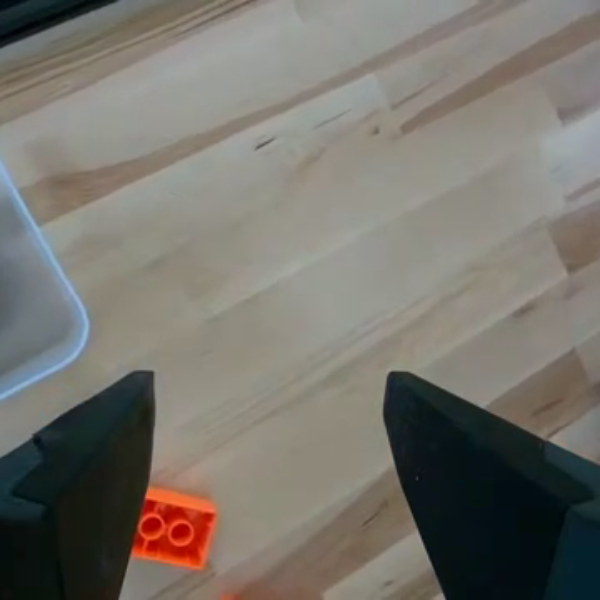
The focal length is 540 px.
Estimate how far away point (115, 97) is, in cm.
29.7
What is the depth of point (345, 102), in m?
0.327
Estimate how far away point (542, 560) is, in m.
0.063
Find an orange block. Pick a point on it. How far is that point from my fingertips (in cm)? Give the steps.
Where the fingertips would meet: at (280, 399), depth ≈ 11.0 cm
Orange block: at (177, 524), depth ≈ 28.7 cm
Forward = object depth − fingertip depth = 28.7 − 11.0 = 17.7 cm
Right of the fingertips ≈ -3.8 cm
Down from the fingertips ≈ 9.8 cm
Distance = √(forward² + right² + down²) = √(17.7² + (-3.8)² + 9.8²) = 20.6 cm
